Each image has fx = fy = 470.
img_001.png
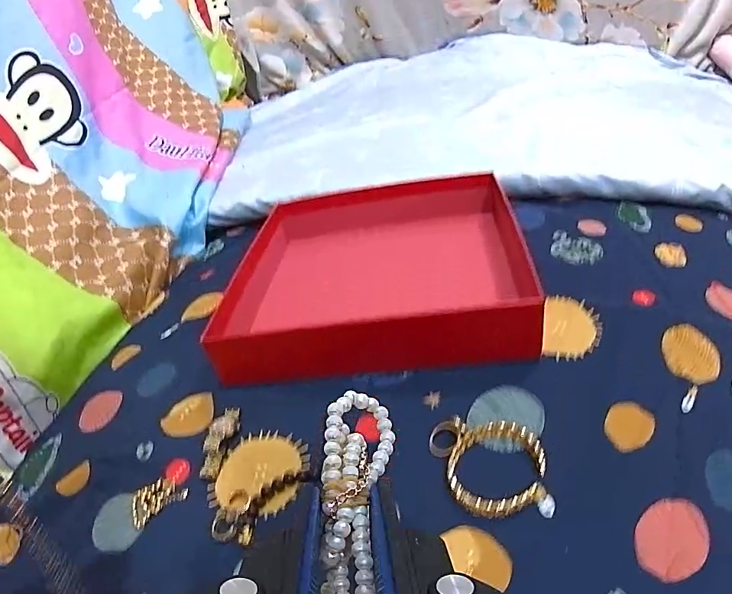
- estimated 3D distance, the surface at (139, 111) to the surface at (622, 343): 78.1 cm
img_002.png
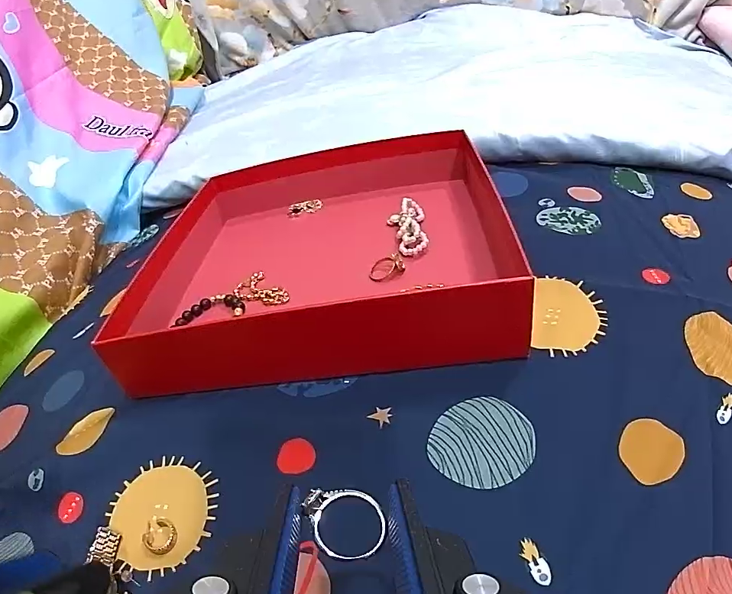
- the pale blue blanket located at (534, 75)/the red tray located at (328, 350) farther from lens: The pale blue blanket
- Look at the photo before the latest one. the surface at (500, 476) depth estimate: 24.7 cm
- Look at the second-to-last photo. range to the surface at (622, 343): 30.9 cm
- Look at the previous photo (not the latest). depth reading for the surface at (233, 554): 23.5 cm
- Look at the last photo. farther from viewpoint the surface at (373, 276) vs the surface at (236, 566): The surface at (373, 276)
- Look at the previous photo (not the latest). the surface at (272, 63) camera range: 121.9 cm
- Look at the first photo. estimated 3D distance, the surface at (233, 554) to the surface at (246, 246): 40.3 cm
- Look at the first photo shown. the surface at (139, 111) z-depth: 70.8 cm
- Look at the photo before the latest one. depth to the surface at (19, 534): 26.3 cm
